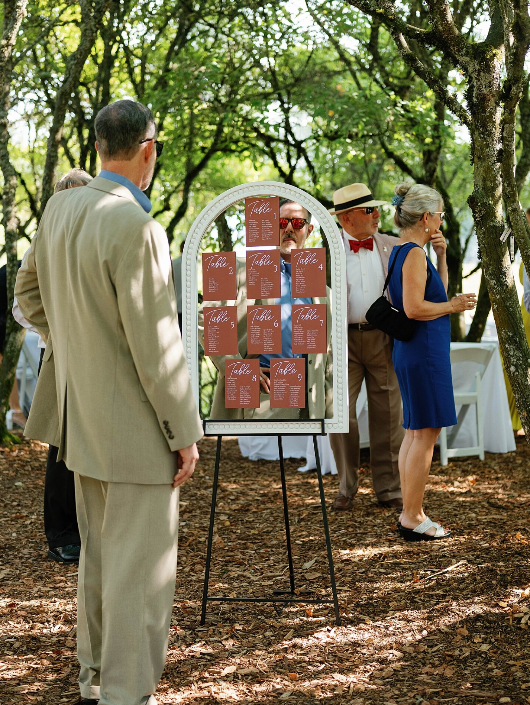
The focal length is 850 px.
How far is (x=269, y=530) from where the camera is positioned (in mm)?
5500

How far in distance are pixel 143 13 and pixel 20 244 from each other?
11637mm

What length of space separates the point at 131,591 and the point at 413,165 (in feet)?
42.6

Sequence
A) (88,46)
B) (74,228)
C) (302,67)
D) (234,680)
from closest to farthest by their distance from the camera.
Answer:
(74,228) → (234,680) → (88,46) → (302,67)

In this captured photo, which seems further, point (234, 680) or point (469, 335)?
point (469, 335)

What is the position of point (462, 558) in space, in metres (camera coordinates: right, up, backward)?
(1.06, -1.11, -4.61)

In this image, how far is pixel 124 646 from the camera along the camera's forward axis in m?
2.75

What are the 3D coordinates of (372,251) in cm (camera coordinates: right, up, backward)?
(76, 72, -594)

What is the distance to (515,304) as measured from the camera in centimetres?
420

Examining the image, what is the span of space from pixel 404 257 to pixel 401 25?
131 cm

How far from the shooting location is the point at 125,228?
8.52 feet

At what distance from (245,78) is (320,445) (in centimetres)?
504

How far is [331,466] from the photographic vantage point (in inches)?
277

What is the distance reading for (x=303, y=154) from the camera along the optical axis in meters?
9.84

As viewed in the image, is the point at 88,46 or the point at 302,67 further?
the point at 302,67

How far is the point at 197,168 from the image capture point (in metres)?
10.5

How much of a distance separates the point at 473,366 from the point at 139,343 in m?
5.15

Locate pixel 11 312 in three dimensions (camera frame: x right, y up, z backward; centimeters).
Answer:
(-220, 35, -735)

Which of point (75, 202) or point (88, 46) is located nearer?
point (75, 202)

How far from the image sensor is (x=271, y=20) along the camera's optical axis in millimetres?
9433

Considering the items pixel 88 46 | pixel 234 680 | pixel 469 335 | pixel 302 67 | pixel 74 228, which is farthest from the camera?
pixel 302 67

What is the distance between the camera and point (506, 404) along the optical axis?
7.58 metres

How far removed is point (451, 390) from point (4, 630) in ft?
8.89
